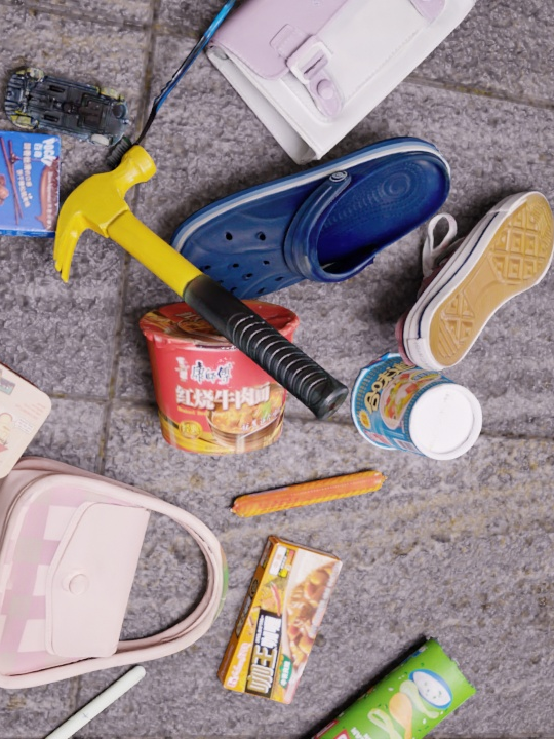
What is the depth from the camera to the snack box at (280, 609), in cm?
92.7
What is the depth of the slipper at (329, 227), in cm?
81.3
